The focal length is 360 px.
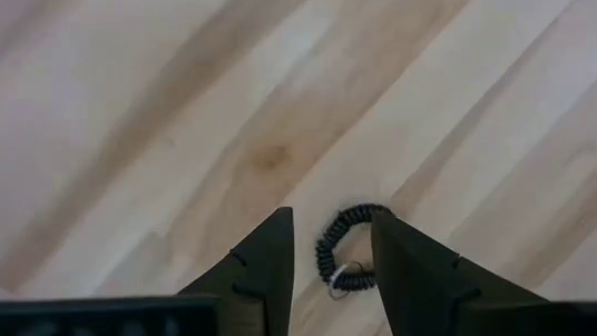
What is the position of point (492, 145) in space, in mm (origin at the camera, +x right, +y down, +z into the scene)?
(112, -13, 205)

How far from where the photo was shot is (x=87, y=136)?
0.552 feet

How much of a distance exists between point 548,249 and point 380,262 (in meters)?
0.196

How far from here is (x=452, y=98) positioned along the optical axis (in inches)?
7.63

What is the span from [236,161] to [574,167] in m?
0.205

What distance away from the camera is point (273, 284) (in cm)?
6.8

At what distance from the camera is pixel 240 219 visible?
0.191 meters

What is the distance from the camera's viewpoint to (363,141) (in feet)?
0.628

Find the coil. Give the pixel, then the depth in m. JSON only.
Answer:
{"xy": [343, 253], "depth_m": 0.203}

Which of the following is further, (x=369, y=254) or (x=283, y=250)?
(x=369, y=254)

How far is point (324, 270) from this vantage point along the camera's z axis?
0.199 meters

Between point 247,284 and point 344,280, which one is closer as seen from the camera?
point 247,284

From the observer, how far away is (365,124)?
0.189m

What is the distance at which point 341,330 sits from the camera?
0.718ft

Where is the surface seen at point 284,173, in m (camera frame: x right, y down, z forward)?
(-0.007, 0.003, 0.188)

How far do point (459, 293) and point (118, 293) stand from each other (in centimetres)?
18.2

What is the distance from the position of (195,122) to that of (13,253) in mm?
108

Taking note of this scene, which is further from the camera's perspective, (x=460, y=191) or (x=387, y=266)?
(x=460, y=191)
